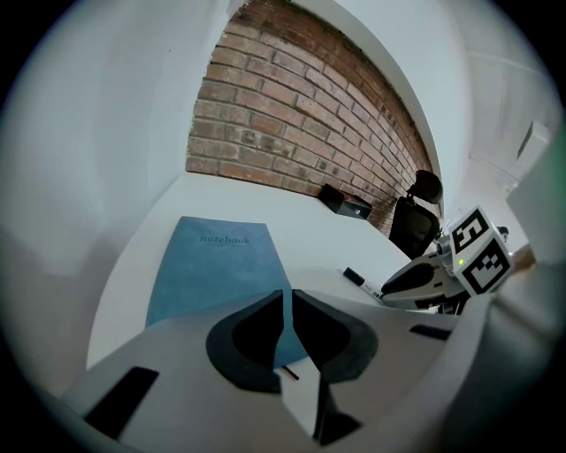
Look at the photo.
Along the camera's viewing axis, point column 262, row 246 is 198 mm out.
distance from point column 314, row 222 to point column 285, row 294 is roughly 258 mm
Along the camera's viewing axis, point column 314, row 222 is 371 mm out.
Relative to the camera, point column 283, row 155 sits at a depth of 457 mm.
